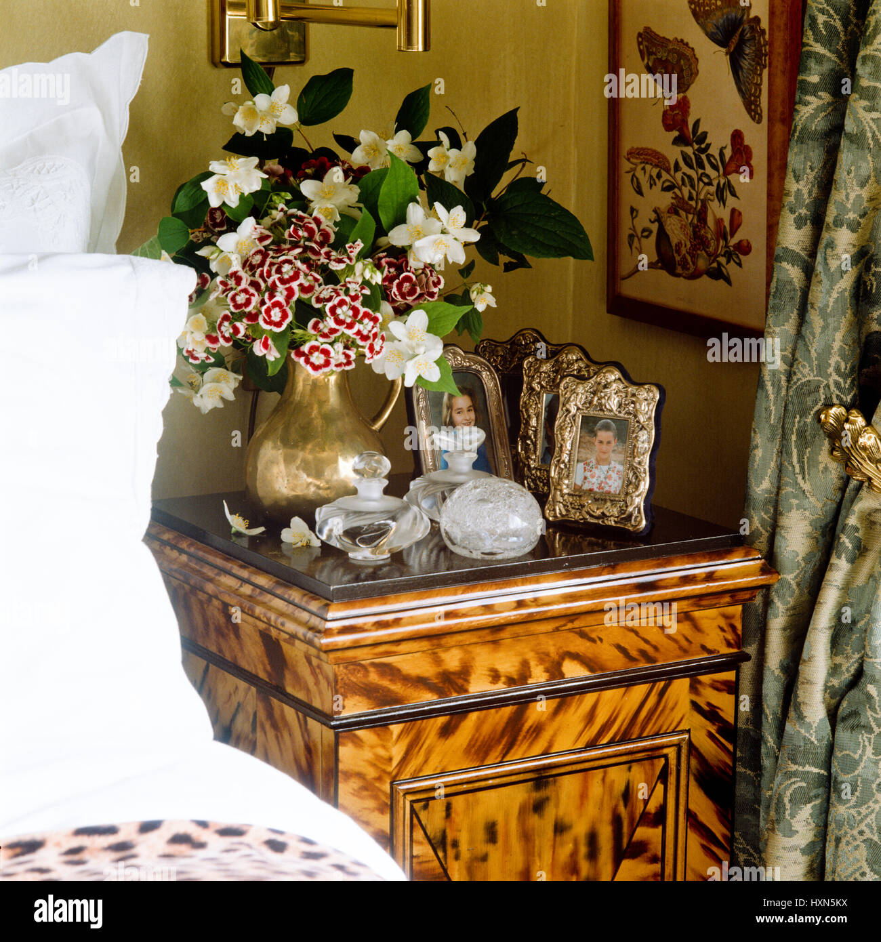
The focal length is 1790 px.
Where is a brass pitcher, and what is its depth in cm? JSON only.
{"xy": [309, 444], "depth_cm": 154.9}
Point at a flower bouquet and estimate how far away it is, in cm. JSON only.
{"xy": [347, 241], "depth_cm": 150.1}
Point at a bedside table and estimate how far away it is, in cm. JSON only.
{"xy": [480, 688], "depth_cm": 142.9}
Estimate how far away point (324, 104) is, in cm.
158.6
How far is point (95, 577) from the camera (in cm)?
129.6
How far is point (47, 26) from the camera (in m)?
1.634
